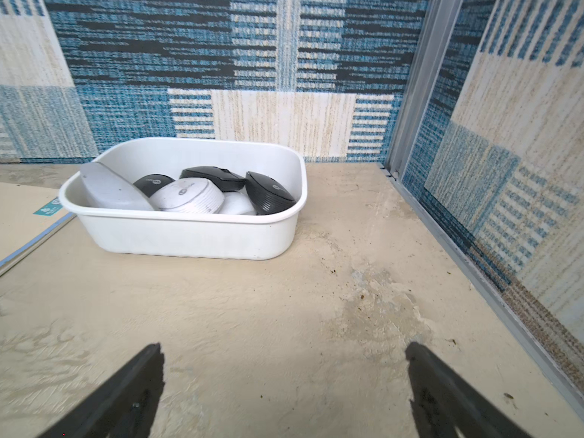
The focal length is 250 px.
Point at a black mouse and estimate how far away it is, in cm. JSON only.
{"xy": [269, 194], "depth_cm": 29.8}
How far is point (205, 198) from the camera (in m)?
0.265
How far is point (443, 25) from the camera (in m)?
0.397
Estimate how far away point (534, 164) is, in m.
0.276
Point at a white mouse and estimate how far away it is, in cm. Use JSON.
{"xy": [187, 196], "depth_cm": 26.1}
